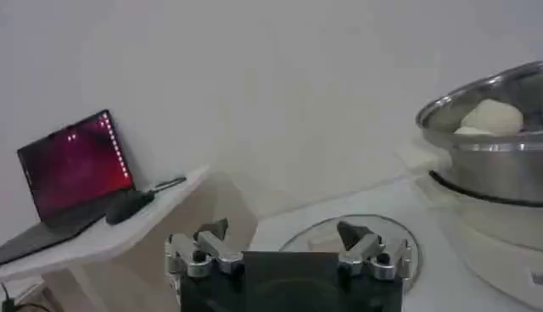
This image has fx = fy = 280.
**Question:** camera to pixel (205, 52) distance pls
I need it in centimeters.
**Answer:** Approximately 71.0 centimetres.

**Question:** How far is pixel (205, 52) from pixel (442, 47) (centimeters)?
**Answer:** Approximately 54.9 centimetres.

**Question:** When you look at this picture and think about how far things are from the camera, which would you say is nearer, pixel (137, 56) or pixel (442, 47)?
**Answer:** Pixel (442, 47).

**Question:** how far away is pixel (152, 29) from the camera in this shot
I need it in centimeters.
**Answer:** Approximately 71.8 centimetres.

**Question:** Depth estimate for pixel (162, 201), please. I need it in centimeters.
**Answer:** Approximately 58.4 centimetres.

